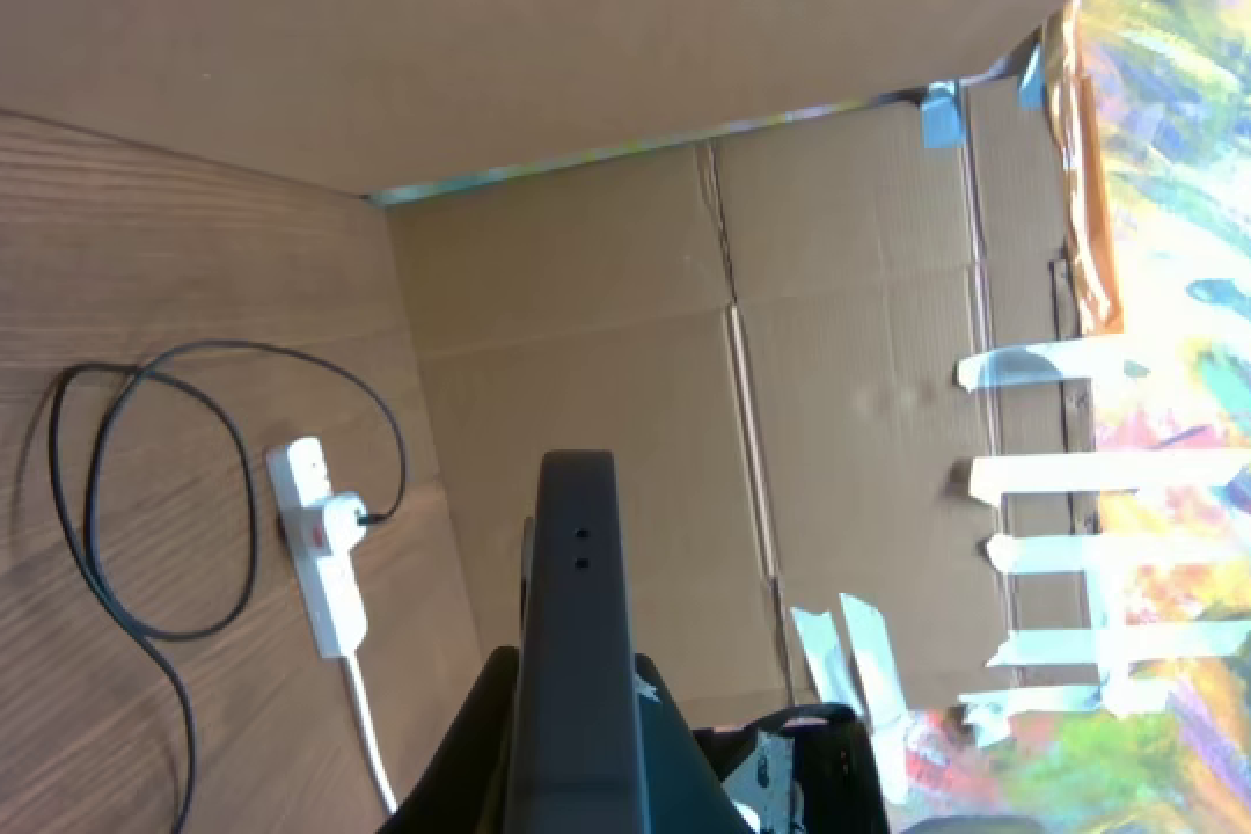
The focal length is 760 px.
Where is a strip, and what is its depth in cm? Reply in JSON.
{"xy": [1171, 466], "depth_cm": 95.7}
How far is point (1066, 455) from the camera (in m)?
0.969
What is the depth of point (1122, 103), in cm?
89.5
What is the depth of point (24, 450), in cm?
43.6
